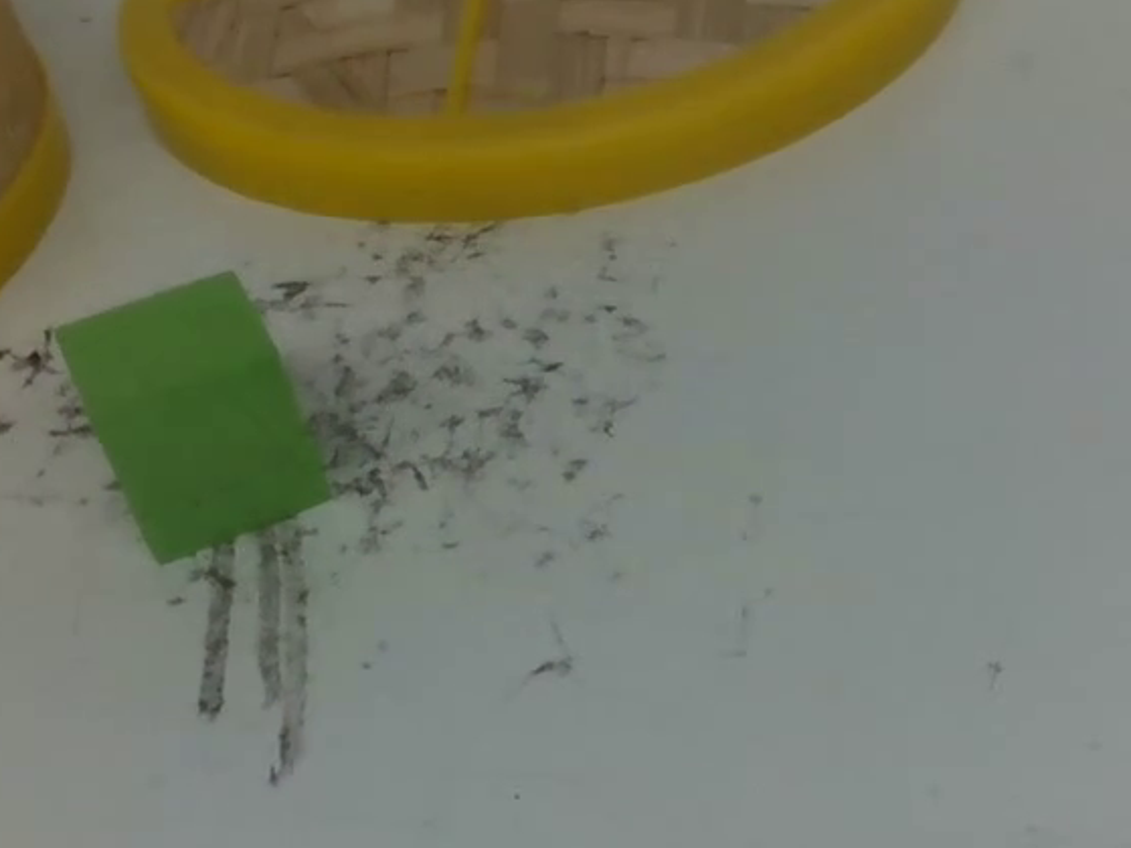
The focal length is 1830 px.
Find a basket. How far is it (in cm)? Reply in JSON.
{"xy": [419, 57], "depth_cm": 42.3}
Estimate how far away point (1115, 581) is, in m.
0.303
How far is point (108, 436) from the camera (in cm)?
32.2
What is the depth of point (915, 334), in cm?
36.0
